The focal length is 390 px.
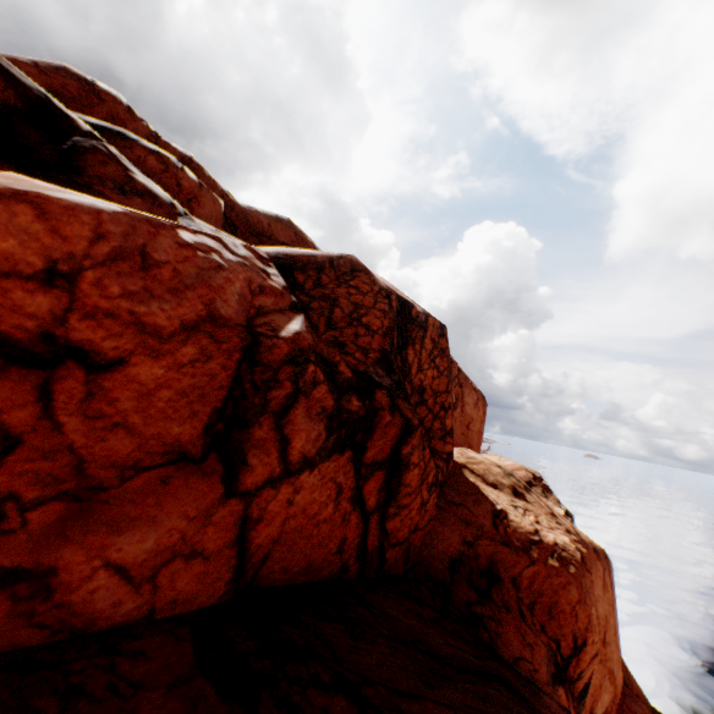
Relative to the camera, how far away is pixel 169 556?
18.4 ft

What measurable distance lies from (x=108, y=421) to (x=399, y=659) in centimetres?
560

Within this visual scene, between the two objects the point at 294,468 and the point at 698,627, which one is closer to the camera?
the point at 294,468

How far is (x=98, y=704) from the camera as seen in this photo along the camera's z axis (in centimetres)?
417

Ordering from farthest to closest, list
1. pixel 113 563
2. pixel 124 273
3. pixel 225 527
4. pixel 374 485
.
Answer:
pixel 374 485, pixel 225 527, pixel 124 273, pixel 113 563

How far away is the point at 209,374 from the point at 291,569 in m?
4.02

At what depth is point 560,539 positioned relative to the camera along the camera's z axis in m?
13.7

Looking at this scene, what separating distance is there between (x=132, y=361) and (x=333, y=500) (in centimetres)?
460

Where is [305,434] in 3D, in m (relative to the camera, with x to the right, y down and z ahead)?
(-0.97, 1.46, 7.33)

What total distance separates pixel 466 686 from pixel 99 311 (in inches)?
296

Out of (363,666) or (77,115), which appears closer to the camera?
(363,666)

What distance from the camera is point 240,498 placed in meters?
6.39

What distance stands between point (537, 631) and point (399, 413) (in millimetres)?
8488

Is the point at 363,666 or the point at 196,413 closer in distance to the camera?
the point at 363,666

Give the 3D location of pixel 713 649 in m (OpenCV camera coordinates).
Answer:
(36.86, 30.28, 39.89)

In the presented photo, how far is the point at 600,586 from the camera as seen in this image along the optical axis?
18826 millimetres

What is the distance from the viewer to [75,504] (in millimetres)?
5276

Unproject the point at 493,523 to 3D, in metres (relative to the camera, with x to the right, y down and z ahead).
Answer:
(4.51, 5.52, 12.85)

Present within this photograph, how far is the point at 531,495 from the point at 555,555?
206 inches

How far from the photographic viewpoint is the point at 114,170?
500 inches

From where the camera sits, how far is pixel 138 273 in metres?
5.79

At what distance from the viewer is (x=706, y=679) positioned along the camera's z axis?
3451 cm

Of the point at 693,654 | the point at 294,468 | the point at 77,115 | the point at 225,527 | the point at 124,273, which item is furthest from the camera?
the point at 693,654
